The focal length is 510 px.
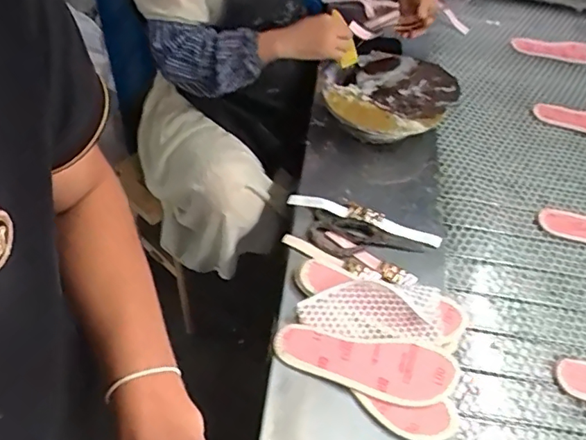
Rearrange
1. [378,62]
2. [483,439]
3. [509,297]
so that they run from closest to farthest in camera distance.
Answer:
[483,439], [509,297], [378,62]

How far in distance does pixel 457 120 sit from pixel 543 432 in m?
0.612

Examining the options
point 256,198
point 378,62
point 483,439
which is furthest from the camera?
point 378,62

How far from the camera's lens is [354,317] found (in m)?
0.728

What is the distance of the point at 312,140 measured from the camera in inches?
38.35

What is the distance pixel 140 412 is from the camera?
315 mm

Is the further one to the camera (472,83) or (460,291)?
(472,83)

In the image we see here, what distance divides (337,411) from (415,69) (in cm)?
66.9

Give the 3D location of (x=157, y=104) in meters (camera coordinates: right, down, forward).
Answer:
(-0.296, -0.252, 1.105)

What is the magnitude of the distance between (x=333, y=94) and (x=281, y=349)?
0.493 meters

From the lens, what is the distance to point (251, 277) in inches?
57.18

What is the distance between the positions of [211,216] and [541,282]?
0.577 metres

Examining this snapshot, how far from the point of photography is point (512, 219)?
92.2 cm

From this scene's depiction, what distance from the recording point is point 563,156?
1060 mm

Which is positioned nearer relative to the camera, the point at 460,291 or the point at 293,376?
the point at 293,376

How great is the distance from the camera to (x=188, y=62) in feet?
2.892

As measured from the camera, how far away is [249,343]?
146.8cm

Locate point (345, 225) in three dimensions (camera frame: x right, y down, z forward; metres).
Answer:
(0.085, 0.009, 0.837)

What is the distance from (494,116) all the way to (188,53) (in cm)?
64.8

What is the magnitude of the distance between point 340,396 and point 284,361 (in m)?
0.087

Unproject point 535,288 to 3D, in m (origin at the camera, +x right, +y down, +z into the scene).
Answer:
(0.395, 0.112, 0.839)

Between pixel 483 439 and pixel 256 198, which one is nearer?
pixel 483 439

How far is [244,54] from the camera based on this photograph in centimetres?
86.7
